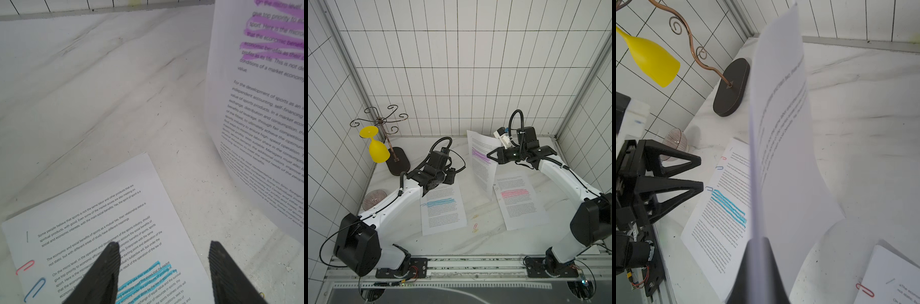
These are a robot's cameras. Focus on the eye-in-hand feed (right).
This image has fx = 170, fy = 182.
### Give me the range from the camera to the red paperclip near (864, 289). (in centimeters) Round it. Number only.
25

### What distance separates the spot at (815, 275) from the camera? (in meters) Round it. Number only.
0.28

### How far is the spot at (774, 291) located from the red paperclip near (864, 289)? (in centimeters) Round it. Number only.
26

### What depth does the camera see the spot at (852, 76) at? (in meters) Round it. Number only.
0.38

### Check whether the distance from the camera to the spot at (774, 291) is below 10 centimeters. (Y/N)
Y

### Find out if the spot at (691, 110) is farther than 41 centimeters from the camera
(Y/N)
Y

